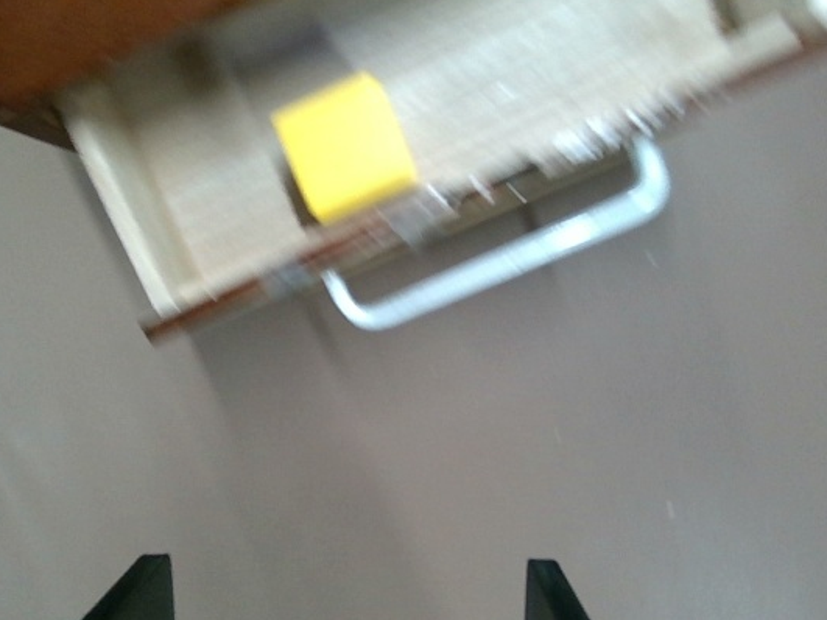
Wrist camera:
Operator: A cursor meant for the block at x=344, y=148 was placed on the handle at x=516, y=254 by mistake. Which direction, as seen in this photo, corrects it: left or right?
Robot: Left
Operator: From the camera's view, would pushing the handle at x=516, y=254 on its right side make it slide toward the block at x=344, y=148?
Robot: Yes
